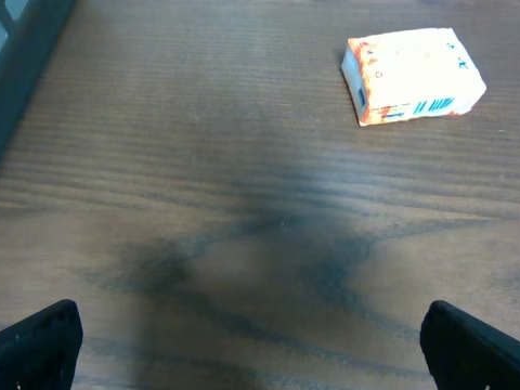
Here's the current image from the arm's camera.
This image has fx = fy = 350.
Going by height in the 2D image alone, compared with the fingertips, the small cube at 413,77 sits higher.
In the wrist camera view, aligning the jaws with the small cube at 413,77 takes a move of 9.7 cm right and 4.4 cm up.
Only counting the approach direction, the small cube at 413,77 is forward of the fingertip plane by 14.7 cm.
